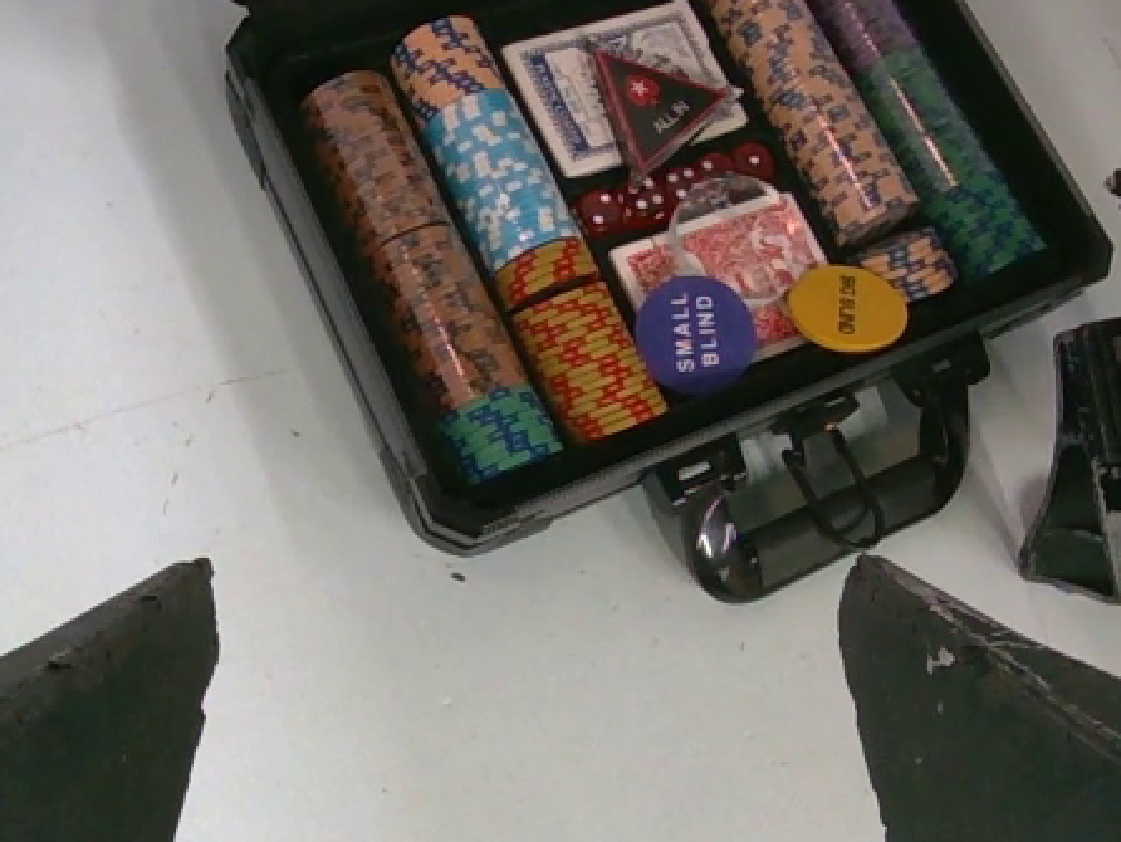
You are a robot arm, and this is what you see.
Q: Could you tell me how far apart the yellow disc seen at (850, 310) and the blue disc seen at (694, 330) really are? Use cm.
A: 6.7 centimeters.
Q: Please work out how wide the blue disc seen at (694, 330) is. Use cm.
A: 4.6 centimeters.
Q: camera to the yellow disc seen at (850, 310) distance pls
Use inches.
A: 17.1 inches.
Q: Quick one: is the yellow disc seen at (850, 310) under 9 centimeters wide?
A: Yep.
